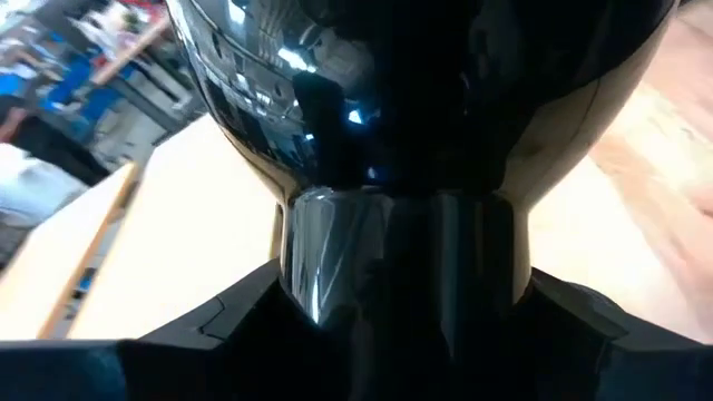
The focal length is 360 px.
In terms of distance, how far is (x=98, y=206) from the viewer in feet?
4.484

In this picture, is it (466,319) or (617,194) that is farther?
(617,194)

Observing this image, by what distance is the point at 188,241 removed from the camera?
2.995 feet

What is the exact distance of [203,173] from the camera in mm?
1122

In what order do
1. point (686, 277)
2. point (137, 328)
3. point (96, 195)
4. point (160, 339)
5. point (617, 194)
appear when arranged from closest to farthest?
1. point (160, 339)
2. point (686, 277)
3. point (617, 194)
4. point (137, 328)
5. point (96, 195)

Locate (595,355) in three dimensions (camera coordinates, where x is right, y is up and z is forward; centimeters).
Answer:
(4.0, -2.6, 6.1)

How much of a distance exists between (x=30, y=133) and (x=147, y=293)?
3496 mm

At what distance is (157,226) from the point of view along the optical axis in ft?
3.560

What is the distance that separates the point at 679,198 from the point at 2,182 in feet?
14.160

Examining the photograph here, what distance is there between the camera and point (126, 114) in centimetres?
367.5

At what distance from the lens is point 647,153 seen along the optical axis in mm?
410

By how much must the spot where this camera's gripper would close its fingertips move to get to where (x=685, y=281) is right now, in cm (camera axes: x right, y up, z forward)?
(28.9, -5.2, 21.8)

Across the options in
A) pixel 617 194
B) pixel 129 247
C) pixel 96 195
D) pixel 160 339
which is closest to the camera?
pixel 160 339

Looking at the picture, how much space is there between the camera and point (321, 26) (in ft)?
0.178

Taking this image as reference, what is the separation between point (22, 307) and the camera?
1173 millimetres

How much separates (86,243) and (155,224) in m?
0.331

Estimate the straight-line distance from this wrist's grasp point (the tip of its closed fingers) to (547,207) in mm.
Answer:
397

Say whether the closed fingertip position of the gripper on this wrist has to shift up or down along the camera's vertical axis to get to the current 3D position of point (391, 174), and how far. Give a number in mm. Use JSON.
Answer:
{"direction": "up", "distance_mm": 24}

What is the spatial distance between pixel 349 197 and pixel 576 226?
16.76 inches

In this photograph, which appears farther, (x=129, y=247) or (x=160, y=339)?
(x=129, y=247)

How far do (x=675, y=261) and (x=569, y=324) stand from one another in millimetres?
380

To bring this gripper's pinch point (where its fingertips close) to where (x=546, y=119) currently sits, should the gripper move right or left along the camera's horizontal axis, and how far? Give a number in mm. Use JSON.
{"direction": "right", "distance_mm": 20}

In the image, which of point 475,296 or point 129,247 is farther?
point 129,247

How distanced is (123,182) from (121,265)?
18.00 inches

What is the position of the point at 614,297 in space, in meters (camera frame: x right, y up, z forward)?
(0.250, -0.092, 0.350)

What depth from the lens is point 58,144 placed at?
132.29 inches

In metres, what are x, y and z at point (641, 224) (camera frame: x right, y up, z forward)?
(0.294, -0.022, 0.373)
